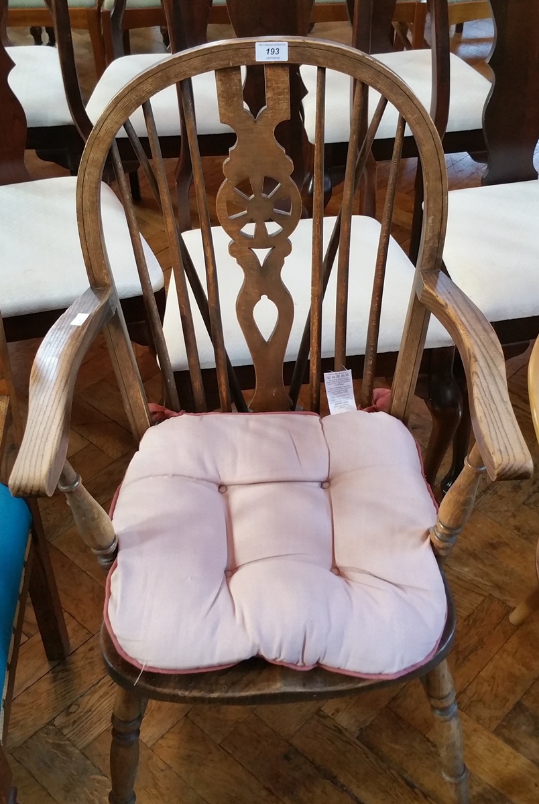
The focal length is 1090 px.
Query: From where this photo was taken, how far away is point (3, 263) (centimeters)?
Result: Around 191.8 centimeters.
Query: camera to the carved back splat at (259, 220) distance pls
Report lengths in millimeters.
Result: Around 1553 millimeters.
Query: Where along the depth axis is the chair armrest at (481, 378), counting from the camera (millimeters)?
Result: I'd say 1355 millimeters.
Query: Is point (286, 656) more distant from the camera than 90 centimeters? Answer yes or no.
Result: yes
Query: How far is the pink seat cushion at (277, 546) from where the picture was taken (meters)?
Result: 1.455 meters, roughly.
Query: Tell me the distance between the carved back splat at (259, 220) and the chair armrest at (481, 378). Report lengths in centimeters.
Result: It comes to 41.1 centimeters.
